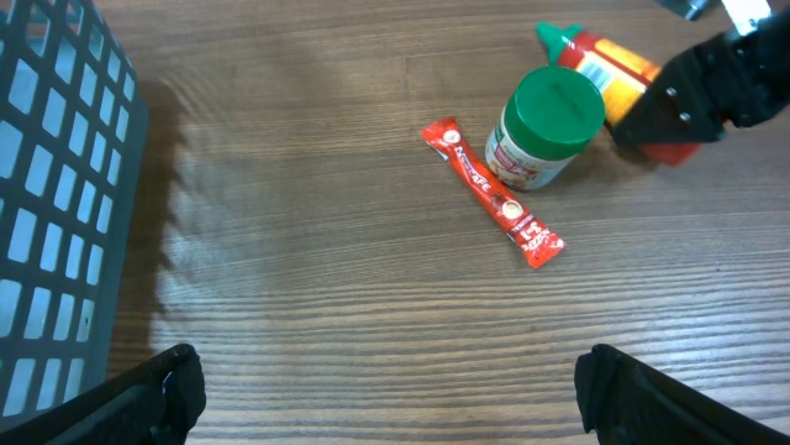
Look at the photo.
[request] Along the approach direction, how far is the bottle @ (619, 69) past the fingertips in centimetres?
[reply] 28.8 cm.
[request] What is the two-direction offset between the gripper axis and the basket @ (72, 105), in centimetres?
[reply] Left 19.7 cm, up 3.1 cm.
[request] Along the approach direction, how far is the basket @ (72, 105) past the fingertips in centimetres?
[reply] 17.7 cm.
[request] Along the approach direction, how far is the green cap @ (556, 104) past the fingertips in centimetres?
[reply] 22.1 cm.
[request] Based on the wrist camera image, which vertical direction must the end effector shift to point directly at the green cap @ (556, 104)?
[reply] Up.
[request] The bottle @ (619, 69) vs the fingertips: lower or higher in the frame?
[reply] Higher.
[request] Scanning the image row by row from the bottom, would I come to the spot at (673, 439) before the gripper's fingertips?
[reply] Yes.
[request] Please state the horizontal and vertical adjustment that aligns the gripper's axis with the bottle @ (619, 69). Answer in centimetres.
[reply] Right 18.8 cm, up 4.1 cm.
